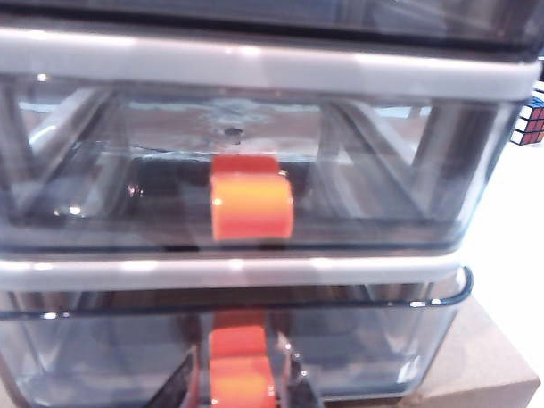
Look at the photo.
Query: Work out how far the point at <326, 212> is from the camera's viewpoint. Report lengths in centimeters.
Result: Approximately 11.0 centimeters.
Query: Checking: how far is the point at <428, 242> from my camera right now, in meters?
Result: Its depth is about 0.118 meters.
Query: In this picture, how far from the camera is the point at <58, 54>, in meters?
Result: It's roughly 0.080 meters from the lens.
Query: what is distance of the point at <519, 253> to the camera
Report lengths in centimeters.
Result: The depth is 38.6 centimeters.
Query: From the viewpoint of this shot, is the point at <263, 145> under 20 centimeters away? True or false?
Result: true
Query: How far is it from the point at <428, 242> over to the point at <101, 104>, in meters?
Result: I'd say 0.094 meters.
